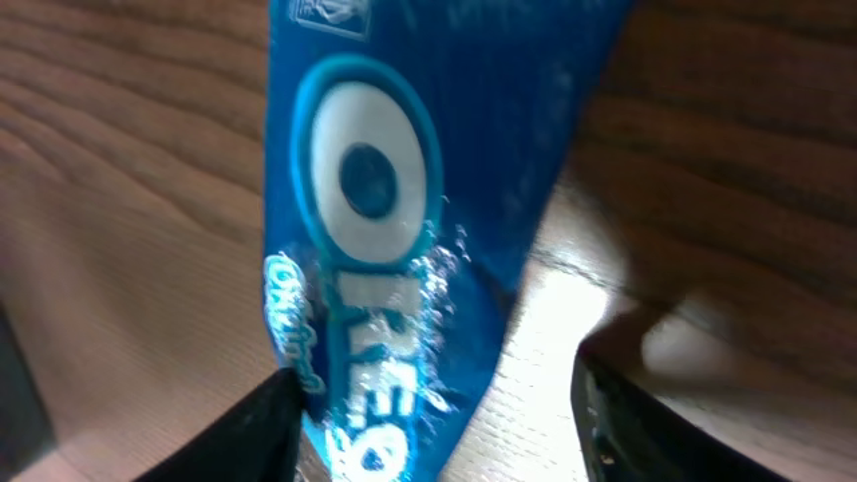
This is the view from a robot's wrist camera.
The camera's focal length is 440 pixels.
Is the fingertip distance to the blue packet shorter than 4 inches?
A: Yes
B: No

A

